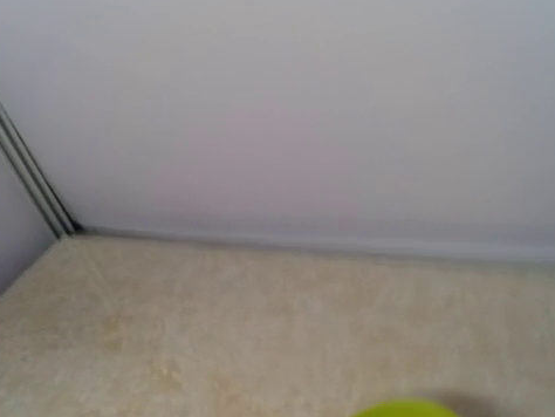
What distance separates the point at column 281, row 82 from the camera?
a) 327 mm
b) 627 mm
b
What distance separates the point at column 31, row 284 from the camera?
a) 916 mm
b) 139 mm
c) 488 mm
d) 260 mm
a
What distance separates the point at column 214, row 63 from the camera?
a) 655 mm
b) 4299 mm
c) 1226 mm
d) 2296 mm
a
